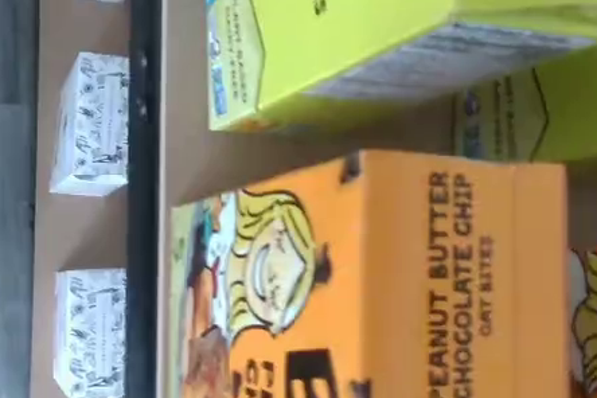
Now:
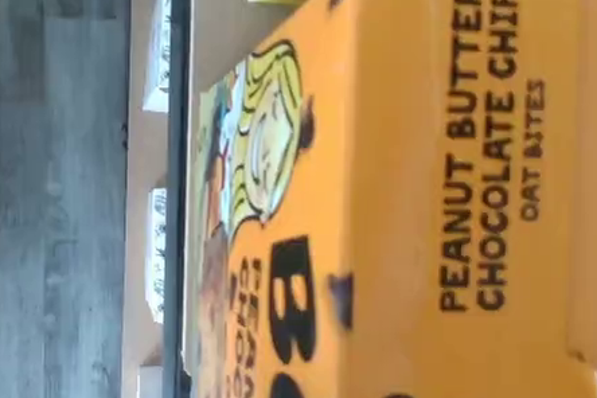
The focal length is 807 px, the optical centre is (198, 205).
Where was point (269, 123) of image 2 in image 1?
[275, 253]
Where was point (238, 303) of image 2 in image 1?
[245, 396]
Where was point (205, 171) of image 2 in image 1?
[185, 278]
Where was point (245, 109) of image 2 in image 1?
[240, 236]
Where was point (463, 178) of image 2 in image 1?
[441, 306]
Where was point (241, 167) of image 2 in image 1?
[239, 283]
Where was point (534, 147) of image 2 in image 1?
[486, 283]
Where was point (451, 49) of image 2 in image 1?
[429, 216]
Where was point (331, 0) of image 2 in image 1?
[341, 177]
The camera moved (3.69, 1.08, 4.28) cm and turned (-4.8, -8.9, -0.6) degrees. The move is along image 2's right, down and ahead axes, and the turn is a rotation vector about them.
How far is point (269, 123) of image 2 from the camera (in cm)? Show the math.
In image 1: (275, 253)
Lens distortion: small
Without the rotation = (275, 253) rotated by (4.8, 8.9, 0.6) degrees = (404, 187)
Parallax in x = 404 - 269 = 135 px
Pixels from centre = 404 - 198 = 206 px
Depth = (focal length * move right - pixels from centre * move ahead) / parallax = (807 * 3.69 - 206 * 4.28) / 135 = (2977.83 - 881.68) / 135 = 2096.15 / 135 = 15.5 cm
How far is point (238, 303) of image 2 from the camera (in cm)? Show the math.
In image 1: (245, 396)
Lens distortion: small
Without the rotation = (245, 396) rotated by (4.8, 8.9, 0.6) degrees = (370, 330)
Parallax in x = 370 - 238 = 132 px
Pixels from centre = 370 - 198 = 172 px
Depth = (focal length * move right - pixels from centre * move ahead) / parallax = (807 * 3.69 - 172 * 4.28) / 132 = (2977.83 - 736.16) / 132 = 2241.67 / 132 = 17.0 cm
